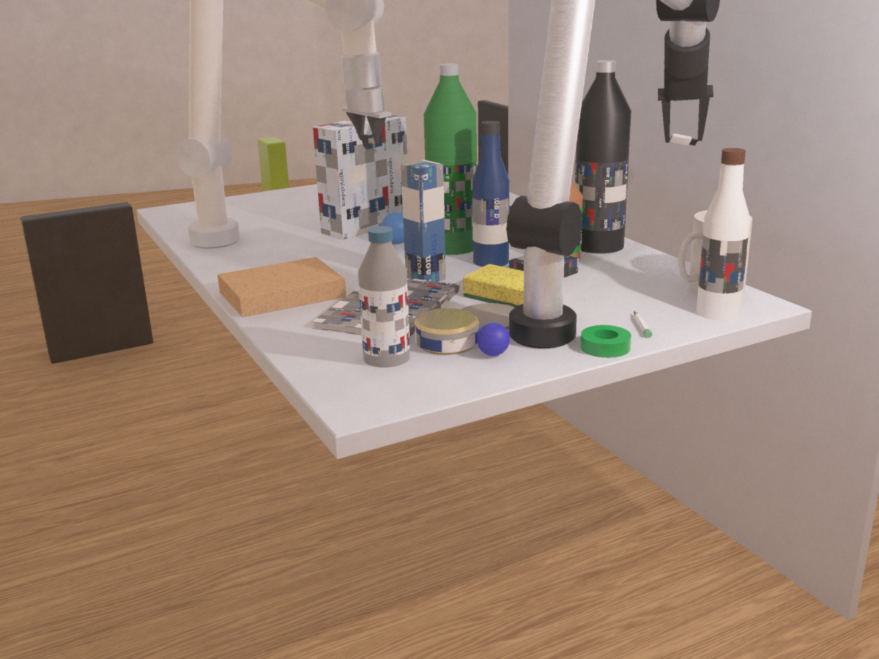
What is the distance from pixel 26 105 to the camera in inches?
172.45

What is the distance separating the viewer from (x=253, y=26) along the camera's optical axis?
449.5cm

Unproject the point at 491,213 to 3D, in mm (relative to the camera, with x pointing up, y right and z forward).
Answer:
(186, 83, 1484)

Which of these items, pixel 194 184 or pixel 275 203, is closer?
pixel 194 184

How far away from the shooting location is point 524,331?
1207 millimetres

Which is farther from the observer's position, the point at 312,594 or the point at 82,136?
the point at 82,136

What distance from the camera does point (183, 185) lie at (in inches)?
184.72

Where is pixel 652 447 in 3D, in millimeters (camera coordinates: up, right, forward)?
(-257, 465, 2024)

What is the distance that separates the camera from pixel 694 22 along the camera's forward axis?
1368 millimetres

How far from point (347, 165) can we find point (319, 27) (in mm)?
3189

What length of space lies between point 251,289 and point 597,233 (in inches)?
23.10

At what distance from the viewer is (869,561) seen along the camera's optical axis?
1767 millimetres

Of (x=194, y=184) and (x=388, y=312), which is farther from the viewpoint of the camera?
(x=194, y=184)

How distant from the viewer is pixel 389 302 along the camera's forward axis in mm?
1136

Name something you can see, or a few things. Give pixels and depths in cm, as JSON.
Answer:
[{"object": "plug", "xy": [683, 140], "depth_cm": 160.1}, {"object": "sponge", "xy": [495, 285], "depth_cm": 135.1}]

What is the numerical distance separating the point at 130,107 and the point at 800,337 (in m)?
3.764

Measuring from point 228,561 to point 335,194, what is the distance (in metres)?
0.752

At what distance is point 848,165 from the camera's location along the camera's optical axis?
1.430m
